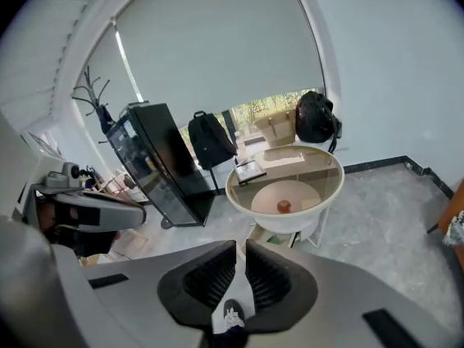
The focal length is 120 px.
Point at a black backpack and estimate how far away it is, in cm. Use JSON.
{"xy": [212, 145], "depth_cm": 112.1}
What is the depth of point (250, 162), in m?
0.831
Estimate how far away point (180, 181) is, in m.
0.987
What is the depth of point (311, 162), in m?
0.722
